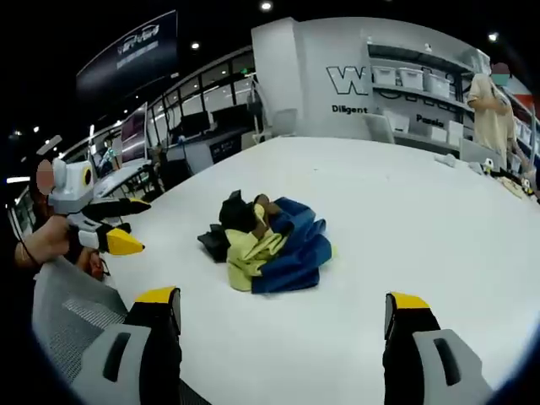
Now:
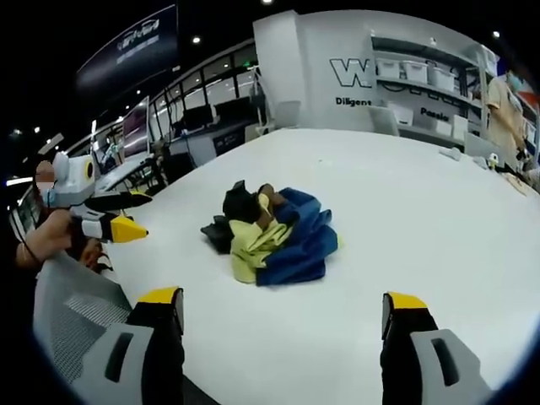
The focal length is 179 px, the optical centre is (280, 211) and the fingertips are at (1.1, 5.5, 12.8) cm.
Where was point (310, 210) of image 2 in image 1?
[304, 219]
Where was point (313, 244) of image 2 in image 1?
[307, 253]
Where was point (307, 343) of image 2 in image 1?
[303, 349]
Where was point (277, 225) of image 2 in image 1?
[272, 235]
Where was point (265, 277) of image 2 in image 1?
[260, 285]
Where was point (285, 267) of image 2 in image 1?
[280, 275]
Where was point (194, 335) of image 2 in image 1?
[190, 343]
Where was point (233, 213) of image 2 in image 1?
[229, 222]
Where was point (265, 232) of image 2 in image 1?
[260, 241]
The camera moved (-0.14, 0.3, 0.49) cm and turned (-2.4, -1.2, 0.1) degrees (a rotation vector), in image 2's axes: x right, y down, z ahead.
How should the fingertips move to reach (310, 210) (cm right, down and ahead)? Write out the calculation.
Match in image 1: (304, 219)
Lens distortion: small
Corrected for the turn = (304, 219) rotated by (2.4, 1.2, -0.1) degrees = (308, 211)
Parallax in x = 308 - 310 = -2 px, too small to triangulate
Estimated depth ~ 22.2 cm
Right of the camera = (x - centre x) * depth / focal length = (310 - 280) * 22.2 / 179 = 3.7 cm
Down from the camera = (y - centre y) * depth / focal length = (210 - 211) * 22.2 / 179 = -0.1 cm
Offset = (right, down, depth) - fingertips = (3.7, -0.1, 22.2) - (1.1, 5.5, 12.8) = (2.6, -5.6, 9.4) cm
If I closed now, would that point be between the fingertips? no
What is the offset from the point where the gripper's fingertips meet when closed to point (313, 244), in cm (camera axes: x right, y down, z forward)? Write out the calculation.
Match in image 1: (307, 253)
Lens distortion: small
Corrected for the turn = (307, 253) rotated by (2.4, 1.2, -0.1) degrees = (311, 245)
Parallax in x = 311 - 313 = -2 px, too small to triangulate
Estimated depth ~ 21.4 cm
Right of the camera ~ 4.1 cm
Down from the camera ~ 4.0 cm
Offset = (right, down, depth) - fingertips = (4.1, 4.0, 21.4) - (1.1, 5.5, 12.8) = (3.0, -1.5, 8.6) cm
If I closed now, would that point be between the fingertips? no
